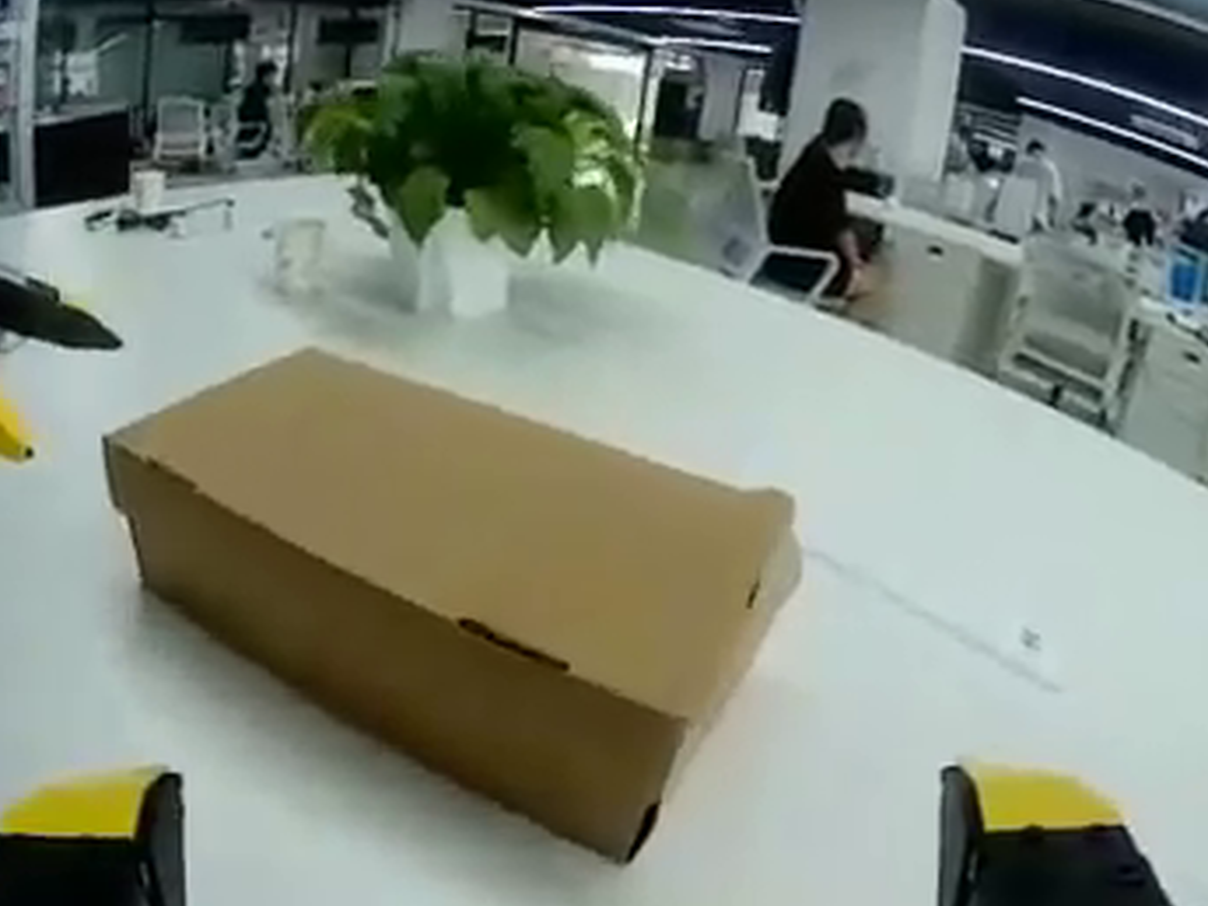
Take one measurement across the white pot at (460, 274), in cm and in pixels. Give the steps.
True size ≈ 12.6 cm
Opposite edges: (397, 265), (509, 265)
Size in the image = 509 - 397 = 112 px
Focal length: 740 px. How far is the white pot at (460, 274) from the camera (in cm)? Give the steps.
Distance from the camera = focal length * true size / size in the image = 740 * 12.6 / 112 = 83.2 cm
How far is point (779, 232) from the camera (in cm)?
275.2
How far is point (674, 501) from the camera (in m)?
0.321
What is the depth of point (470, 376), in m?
0.670
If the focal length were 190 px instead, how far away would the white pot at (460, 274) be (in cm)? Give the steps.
Distance from the camera = focal length * true size / size in the image = 190 * 12.6 / 112 = 21.4 cm
